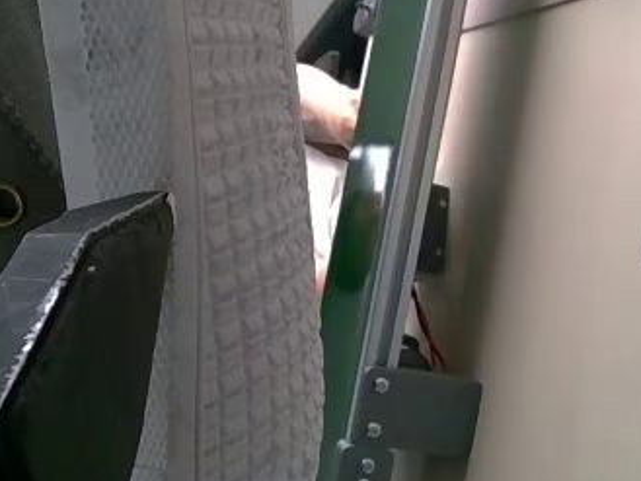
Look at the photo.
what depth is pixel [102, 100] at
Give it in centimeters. about 10.8 cm
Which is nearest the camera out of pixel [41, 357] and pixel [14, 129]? pixel [41, 357]
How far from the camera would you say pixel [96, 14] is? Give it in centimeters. about 10.6 cm
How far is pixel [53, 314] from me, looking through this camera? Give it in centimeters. about 6.8 cm
